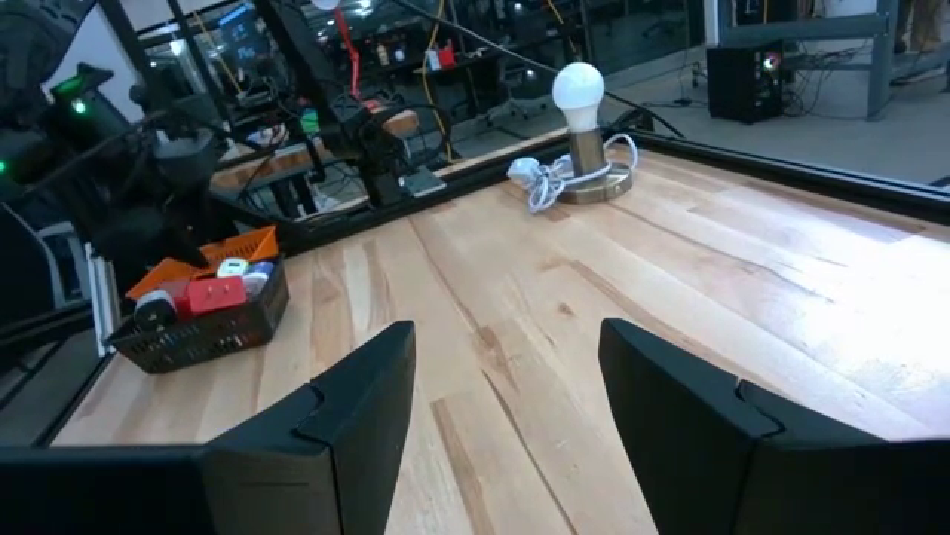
[request] Is the white bulb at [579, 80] narrow enough to fit in the gripper, which opens to 0.02 meters?
A. No
B. Yes
[reply] A.
[request] To bring the orange tray at [253, 245] to the white bulb, should the robot move it toward the left or the right side of the image?
A. left
B. right
[reply] B.
[request] If the orange tray at [253, 245] were slid to the white bulb, which way would it move in the image, down or up?
A. down
B. up
[reply] B.
